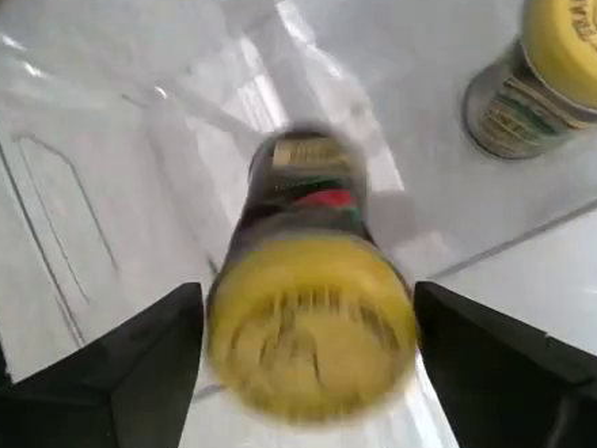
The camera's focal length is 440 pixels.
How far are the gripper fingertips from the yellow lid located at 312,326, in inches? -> Approx. 0.9 in.
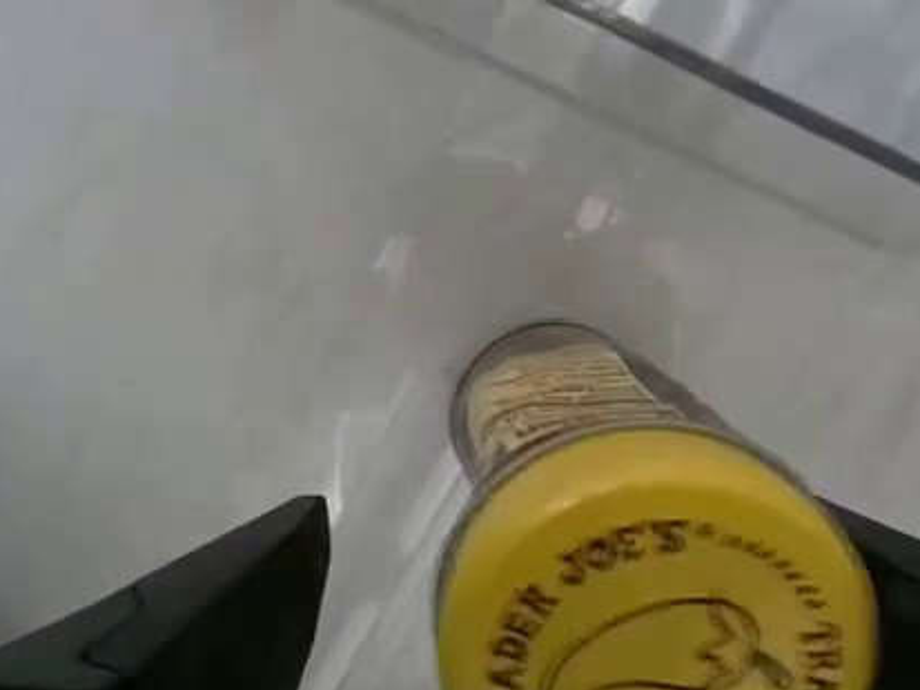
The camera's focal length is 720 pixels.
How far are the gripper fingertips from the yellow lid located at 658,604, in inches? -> Approx. 1.3 in.
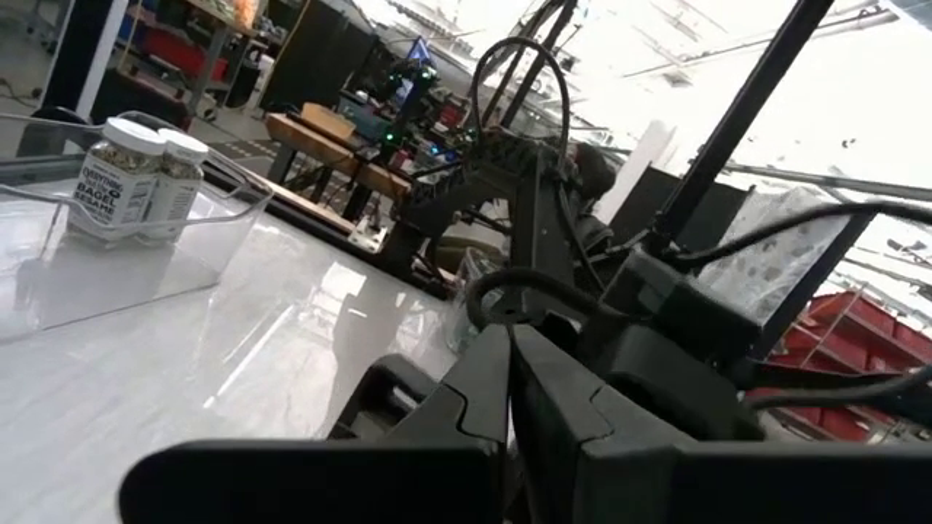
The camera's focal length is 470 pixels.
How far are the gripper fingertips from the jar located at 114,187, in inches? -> Approx. 17.5 in.
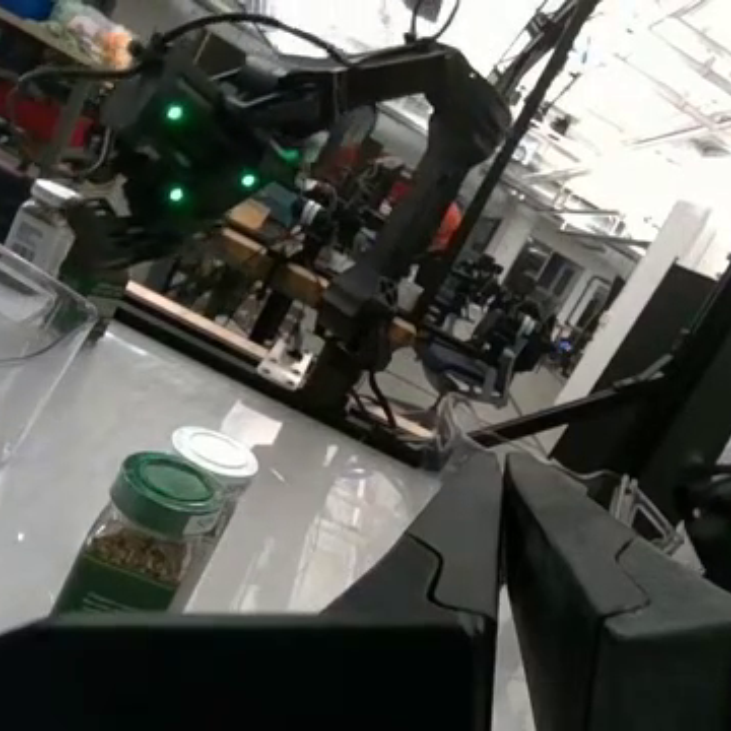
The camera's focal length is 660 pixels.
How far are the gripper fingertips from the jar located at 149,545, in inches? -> Approx. 8.2 in.
